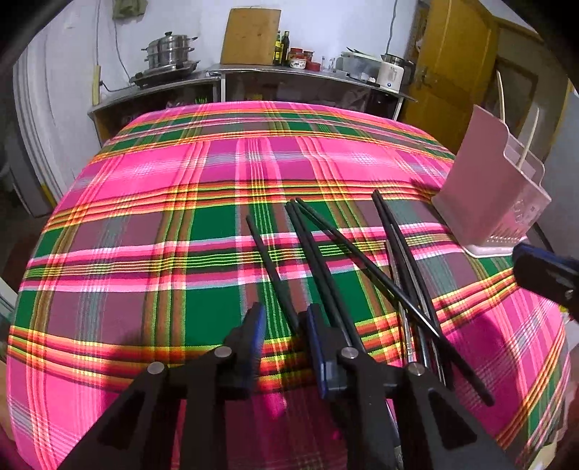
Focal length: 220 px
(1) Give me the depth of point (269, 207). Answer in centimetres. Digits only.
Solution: 18.2
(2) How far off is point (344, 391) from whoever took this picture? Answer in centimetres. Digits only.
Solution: 6.3
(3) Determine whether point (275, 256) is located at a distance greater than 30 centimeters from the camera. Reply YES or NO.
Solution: NO.
